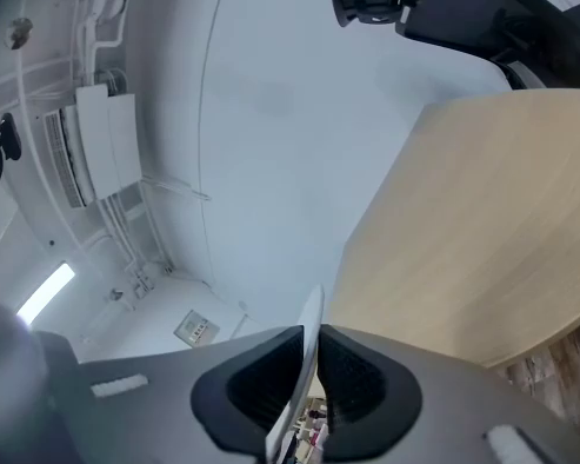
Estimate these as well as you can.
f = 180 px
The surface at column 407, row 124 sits 697 millimeters from the camera.
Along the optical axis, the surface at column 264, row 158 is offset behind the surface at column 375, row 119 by 391 millimeters.
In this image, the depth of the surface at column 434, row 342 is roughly 171 millimeters.
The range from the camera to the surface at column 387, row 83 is 637 millimeters.
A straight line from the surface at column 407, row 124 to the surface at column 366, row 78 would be 304 millimeters long.
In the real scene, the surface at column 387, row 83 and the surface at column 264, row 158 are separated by 836 millimeters, point to point.
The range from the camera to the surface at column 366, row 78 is 667 millimeters.
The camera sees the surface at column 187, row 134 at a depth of 1291 millimeters.
